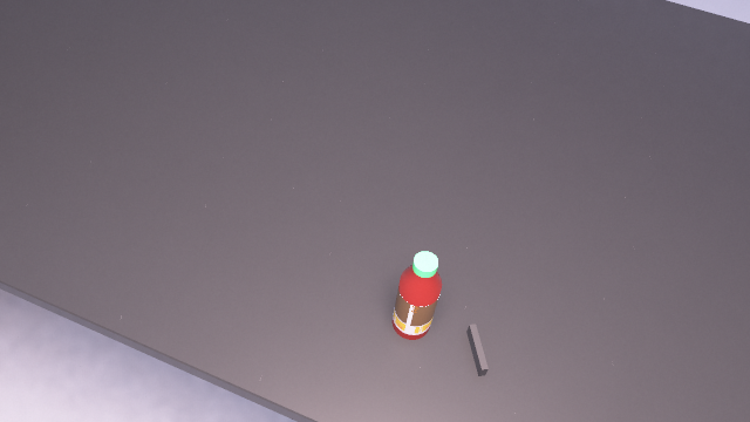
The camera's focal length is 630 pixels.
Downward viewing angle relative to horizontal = 52°
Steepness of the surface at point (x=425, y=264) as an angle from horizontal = 1°
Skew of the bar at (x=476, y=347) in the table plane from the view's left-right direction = 81°
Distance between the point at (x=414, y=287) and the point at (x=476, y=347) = 5.6 in
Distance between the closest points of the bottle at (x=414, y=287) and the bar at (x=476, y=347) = 2.0 in
